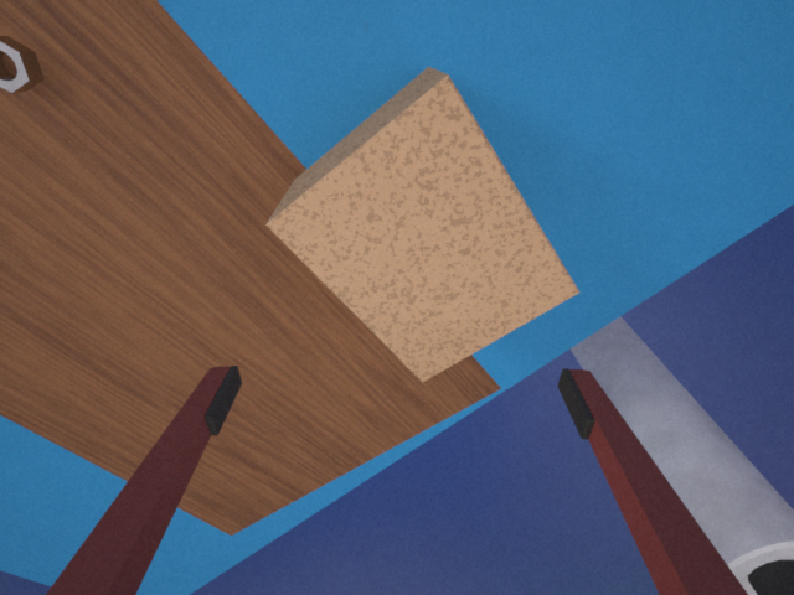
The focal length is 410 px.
Prompt: What's the fingertip-to-target distance if the target is the box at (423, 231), in cm? No need to be exact.
Response: Looks like 5 centimeters.

Prompt: What's the fingertip-to-target distance if the target is the nut, in cm? No need to be exact.
Response: Looks like 18 centimeters.

Prompt: What's the fingertip-to-target distance if the target is the spot at (103, 316), in cm? No need to be exact.
Response: Looks like 18 centimeters.

Prompt: What's the fingertip-to-target distance if the target is the spot at (153, 584), in cm? No need to be exact.
Response: Looks like 40 centimeters.

